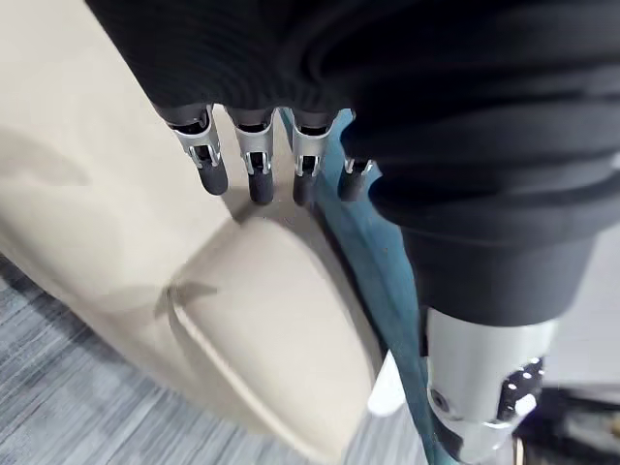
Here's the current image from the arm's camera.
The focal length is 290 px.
Question: Estimate the distance between the camera and pixel 205,436. Tell me briefly.
Answer: Along the camera's viewing axis, pixel 205,436 is 66.2 cm out.

Question: Say the depth of pixel 342,98. Answer in a sentence.
Answer: Seen from the camera, pixel 342,98 lies at a depth of 6.6 cm.

Question: From the camera's viewpoint, is pixel 2,338 closer in than pixel 497,290? Write 1 for yes and 0 for no.
Answer: 0

Question: I need the actual distance from pixel 497,290 to pixel 342,98, not the on-screen one. Tell me briefly.
Answer: Pixel 497,290 and pixel 342,98 sit about 5.6 cm from each other.

Question: Tell me the distance from the viewpoint to pixel 508,376. Tell me briefly.
Answer: In camera coordinates, pixel 508,376 has a depth of 8.2 cm.

